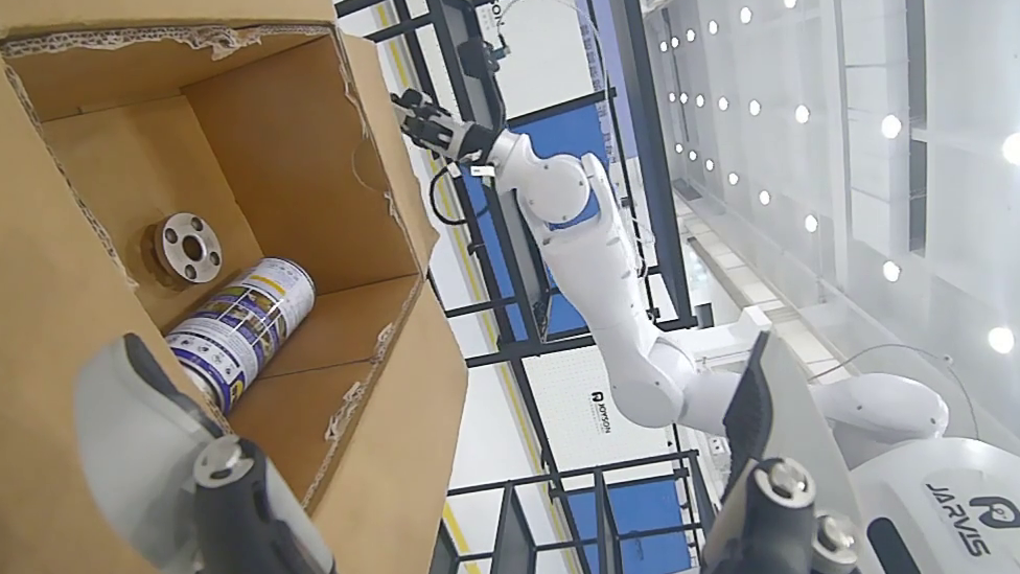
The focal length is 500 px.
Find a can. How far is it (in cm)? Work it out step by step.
Pixel: (241, 327)
Edges: (219, 292), (273, 356)
Size in pixels = sqrt((273 - 219)^2 + (356 - 292)^2) = 84 px
Actual size: about 6.3 cm
Depth = focal length * actual size / size in pixels = 500 * 6.3 / 84 = 37.5 cm
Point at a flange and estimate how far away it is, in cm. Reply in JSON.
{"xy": [186, 245], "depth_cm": 38.2}
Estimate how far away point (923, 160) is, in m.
4.129
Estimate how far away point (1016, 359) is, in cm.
381.5
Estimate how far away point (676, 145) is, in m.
6.416
